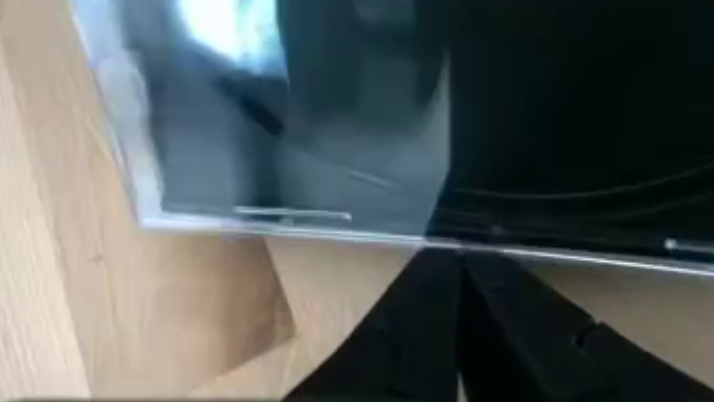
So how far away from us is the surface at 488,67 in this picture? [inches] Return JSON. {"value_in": 4.2}
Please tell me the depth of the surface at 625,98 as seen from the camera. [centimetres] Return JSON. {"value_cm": 10.0}
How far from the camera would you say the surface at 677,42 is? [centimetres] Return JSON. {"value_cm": 9.6}
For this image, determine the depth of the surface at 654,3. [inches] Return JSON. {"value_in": 3.8}
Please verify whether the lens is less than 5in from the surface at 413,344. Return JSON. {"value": true}
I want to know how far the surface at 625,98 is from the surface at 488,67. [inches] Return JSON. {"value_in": 0.9}
